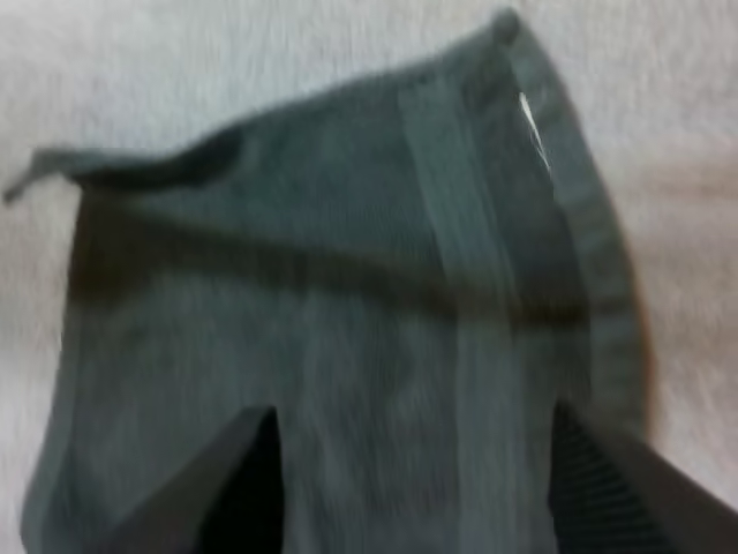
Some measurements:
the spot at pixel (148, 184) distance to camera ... 367 millimetres
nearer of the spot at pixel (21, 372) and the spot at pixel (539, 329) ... the spot at pixel (539, 329)
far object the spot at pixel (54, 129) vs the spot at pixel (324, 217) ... the spot at pixel (54, 129)
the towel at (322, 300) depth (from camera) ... 328 millimetres
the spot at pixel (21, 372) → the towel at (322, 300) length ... 184 millimetres
